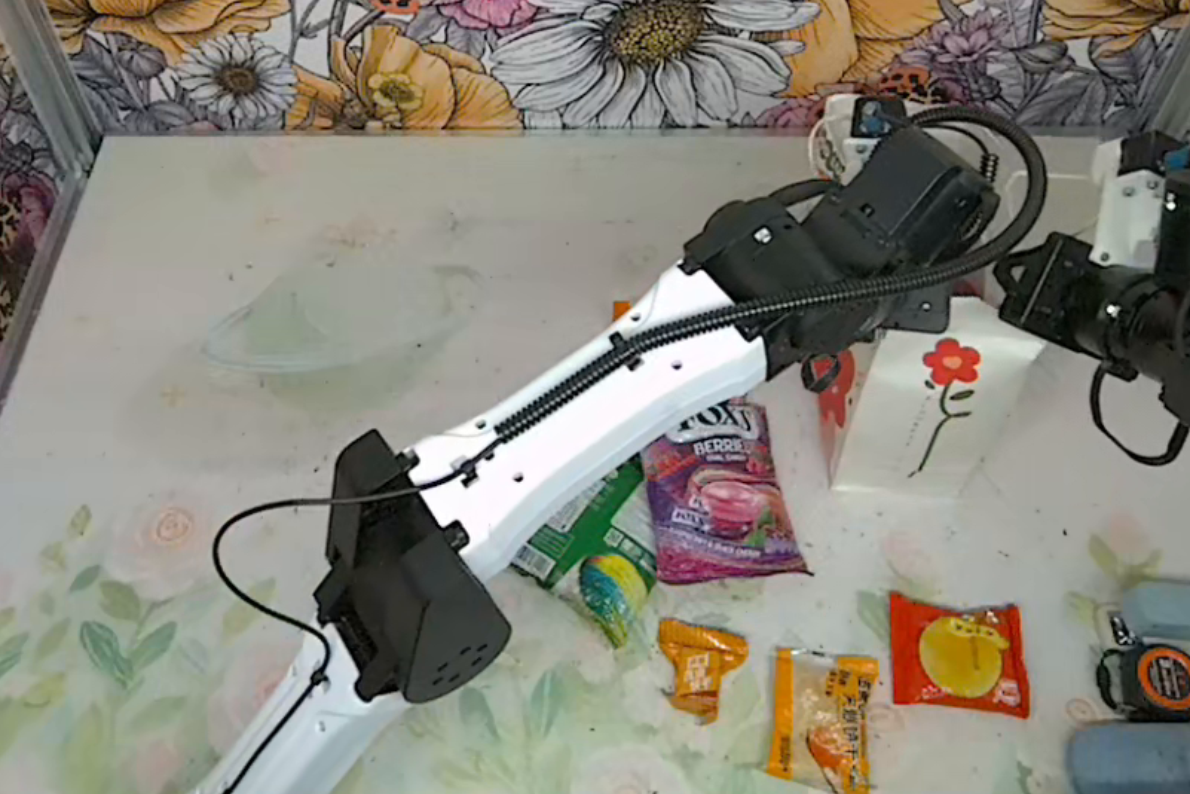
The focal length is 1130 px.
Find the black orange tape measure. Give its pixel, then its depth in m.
(1149, 684), 0.834 m
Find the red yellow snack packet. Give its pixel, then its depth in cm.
(975, 660), 86.1 cm
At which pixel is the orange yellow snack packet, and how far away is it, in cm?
(819, 705), 83.6 cm
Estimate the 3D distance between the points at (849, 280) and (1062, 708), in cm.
50.2
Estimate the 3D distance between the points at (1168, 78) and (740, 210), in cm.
84.4
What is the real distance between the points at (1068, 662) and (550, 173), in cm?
67.0
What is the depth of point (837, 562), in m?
0.930
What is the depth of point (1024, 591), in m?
0.919
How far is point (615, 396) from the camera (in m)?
0.543
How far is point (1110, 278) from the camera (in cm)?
69.5
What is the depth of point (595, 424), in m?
0.537
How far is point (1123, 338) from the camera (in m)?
0.677
